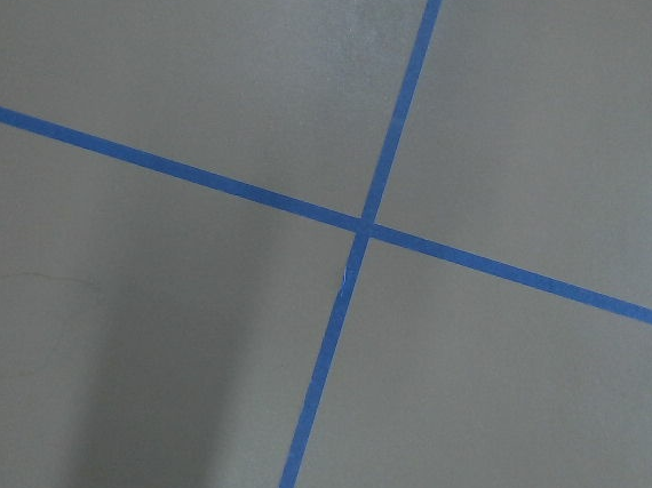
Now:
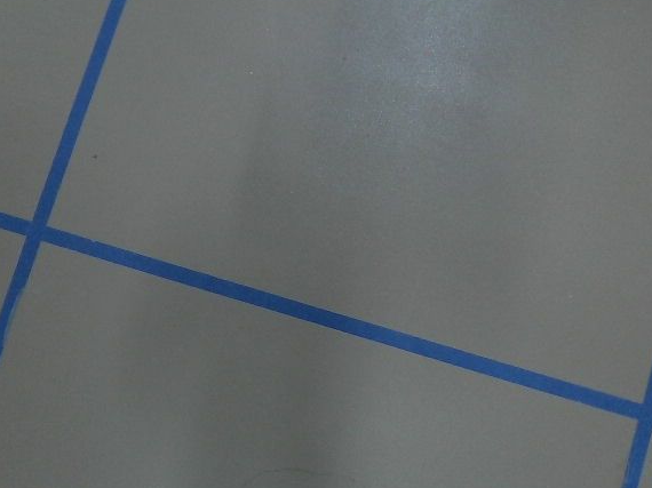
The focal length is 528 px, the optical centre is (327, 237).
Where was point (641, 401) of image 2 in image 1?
[359, 216]
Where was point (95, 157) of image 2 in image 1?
out of view
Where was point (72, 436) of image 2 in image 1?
out of view
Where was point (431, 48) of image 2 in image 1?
out of view
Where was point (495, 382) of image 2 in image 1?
[229, 197]
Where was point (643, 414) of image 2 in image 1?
[361, 227]
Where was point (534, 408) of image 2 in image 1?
[263, 221]
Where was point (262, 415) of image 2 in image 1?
[5, 225]
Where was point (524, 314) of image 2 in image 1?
[257, 137]
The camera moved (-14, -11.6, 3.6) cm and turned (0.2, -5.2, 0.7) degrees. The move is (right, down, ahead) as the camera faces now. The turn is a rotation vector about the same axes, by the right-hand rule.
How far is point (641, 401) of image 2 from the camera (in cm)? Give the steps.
Match in image 1: (359, 216)
Lens distortion: small
Without the rotation = (359, 216) rotated by (-0.2, 5.2, -0.7) degrees = (407, 217)
Shift in x = 407 - 641 = -234 px
Pixels from centre = 407 - 327 = 80 px
Depth = (focal length · move right - pixels from centre · move ahead) / shift = (528 · (-14) - 80 · 3.6) / (-234) = (-7392 - 288) / (-234) = -7680 / (-234) = 32.8 cm
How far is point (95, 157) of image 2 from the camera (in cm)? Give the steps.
Match in image 1: out of view, so can't triangulate
Estimated depth ≈ 34.6 cm
